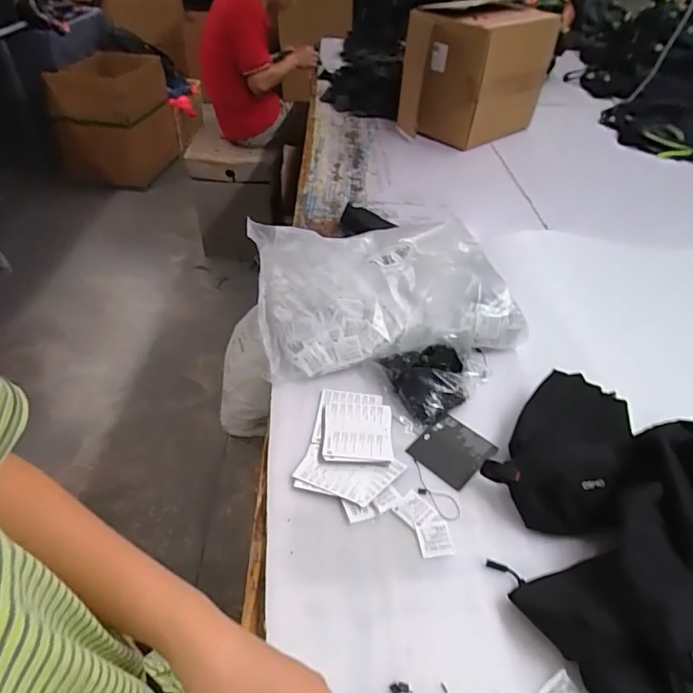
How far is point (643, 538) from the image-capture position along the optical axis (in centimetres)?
54.1

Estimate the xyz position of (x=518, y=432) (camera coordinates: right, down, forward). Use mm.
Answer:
(228, 114, 657)

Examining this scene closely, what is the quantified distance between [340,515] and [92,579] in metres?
0.33

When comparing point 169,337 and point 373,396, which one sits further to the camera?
point 169,337

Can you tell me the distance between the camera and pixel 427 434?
696mm

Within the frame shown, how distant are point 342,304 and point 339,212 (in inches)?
20.98

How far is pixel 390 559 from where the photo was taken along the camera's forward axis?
22.02 inches

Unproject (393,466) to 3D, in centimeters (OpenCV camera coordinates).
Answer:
(6.1, 15.7, 64.7)

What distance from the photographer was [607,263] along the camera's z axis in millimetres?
1232

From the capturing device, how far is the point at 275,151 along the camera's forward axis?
2299 millimetres

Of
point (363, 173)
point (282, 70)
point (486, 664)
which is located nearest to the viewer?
point (486, 664)

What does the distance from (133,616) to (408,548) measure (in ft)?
1.14

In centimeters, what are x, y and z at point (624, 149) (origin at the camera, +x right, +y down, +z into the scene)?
(104.8, -74.1, 186.6)

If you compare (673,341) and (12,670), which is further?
(673,341)

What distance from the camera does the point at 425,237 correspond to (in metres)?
0.96

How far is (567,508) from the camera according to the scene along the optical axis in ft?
1.92

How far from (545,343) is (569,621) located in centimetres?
95.3

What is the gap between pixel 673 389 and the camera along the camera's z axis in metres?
1.27

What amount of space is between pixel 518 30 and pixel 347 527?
1.73 meters

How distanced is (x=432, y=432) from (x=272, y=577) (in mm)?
290

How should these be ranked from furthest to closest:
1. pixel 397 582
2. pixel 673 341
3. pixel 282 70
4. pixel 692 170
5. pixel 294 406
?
pixel 282 70 > pixel 692 170 > pixel 673 341 > pixel 294 406 > pixel 397 582

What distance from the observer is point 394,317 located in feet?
2.61

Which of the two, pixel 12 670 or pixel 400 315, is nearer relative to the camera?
pixel 12 670
